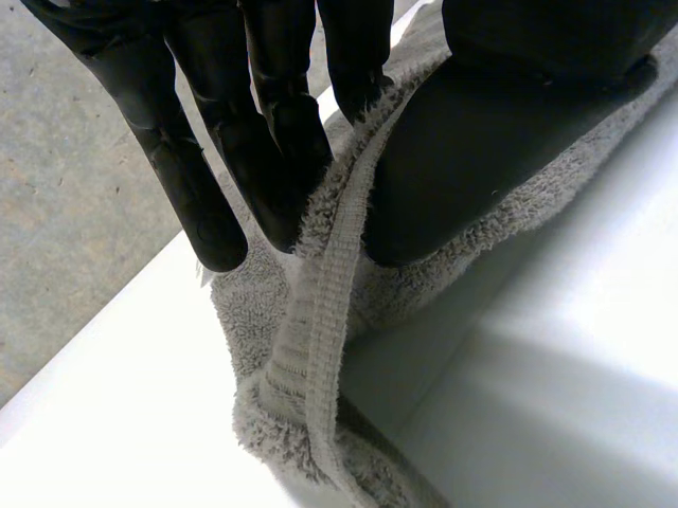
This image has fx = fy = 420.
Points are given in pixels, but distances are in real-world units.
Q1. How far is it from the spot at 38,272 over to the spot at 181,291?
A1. 9.3 inches.

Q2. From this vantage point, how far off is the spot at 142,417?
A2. 11.0 inches.

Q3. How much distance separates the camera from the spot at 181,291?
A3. 17.8 inches.

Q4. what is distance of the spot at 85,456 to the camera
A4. 11.3 inches.

